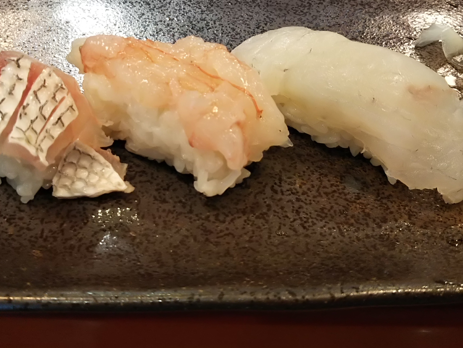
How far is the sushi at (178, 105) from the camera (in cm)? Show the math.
Edges: (72, 42), (290, 145)
Physical size ≈ 7.0 cm
Size in pixels = √((290 - 72)² + (145 - 42)²) = 241 px
Focal length ≈ 570 px
Depth = focal length · physical size / size in pixels = 570 · 7.0 / 241 = 16.6 cm
